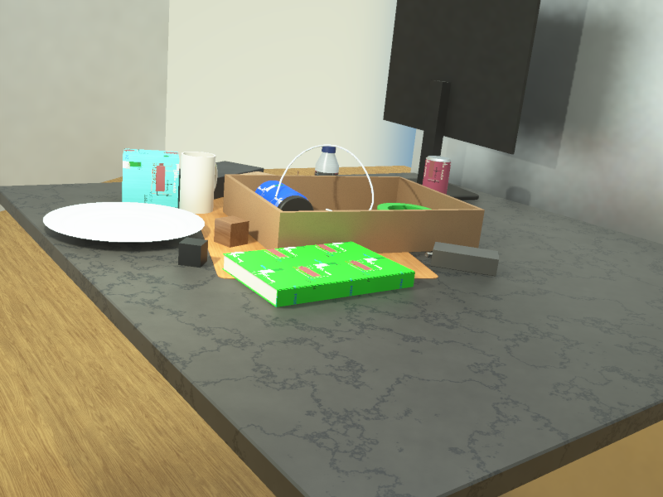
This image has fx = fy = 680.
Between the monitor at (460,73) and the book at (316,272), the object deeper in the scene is the monitor.
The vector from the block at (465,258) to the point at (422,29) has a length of 91 cm.
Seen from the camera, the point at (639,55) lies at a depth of 145 cm.
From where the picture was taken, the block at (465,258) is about 111 cm away.
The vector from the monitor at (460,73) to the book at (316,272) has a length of 90 cm.
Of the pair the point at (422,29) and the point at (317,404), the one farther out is the point at (422,29).
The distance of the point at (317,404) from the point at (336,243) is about 48 cm.
